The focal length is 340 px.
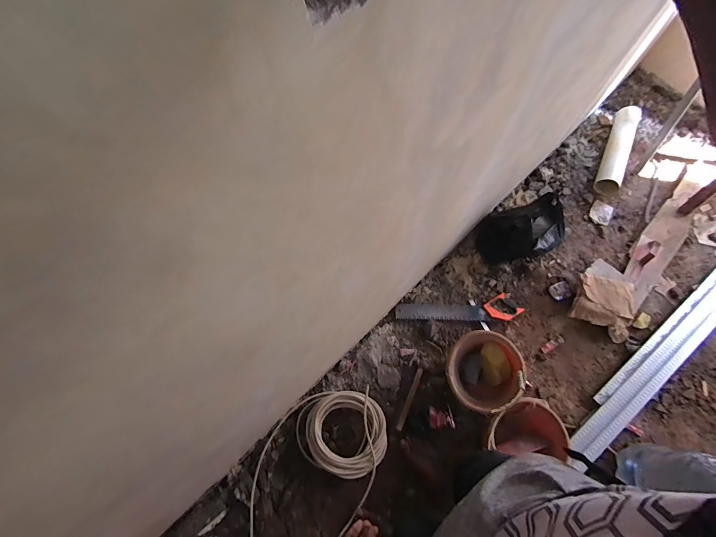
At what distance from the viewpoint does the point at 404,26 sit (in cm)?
33.1

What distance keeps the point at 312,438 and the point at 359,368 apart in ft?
1.05

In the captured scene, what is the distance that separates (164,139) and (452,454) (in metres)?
1.35

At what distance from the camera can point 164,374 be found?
471 mm

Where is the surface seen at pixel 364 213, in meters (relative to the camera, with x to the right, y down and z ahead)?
(0.011, -0.096, 0.590)

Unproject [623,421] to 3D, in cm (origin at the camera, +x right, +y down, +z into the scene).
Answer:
(104.8, 60.4, 132.8)

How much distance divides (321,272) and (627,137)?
2208 mm

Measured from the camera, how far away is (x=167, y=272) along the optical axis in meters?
0.32

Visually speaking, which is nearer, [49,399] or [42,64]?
[42,64]

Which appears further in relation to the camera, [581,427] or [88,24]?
[581,427]

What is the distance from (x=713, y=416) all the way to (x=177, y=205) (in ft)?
6.50

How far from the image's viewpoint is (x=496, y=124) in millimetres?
793

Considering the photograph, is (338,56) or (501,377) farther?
(501,377)

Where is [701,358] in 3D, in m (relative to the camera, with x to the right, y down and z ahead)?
(1.479, 0.388, 1.450)

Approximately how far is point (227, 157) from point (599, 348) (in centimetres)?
170.0

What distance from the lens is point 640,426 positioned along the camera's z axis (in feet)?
4.33

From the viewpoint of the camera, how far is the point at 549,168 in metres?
1.83

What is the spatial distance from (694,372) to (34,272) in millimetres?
2064

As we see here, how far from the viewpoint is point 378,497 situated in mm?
1277

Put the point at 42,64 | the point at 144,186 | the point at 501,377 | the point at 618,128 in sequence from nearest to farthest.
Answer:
the point at 42,64
the point at 144,186
the point at 501,377
the point at 618,128

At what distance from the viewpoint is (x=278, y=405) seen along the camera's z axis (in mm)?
1315

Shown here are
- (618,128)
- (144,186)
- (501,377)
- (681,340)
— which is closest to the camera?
(144,186)

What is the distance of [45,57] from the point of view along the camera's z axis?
0.17 metres
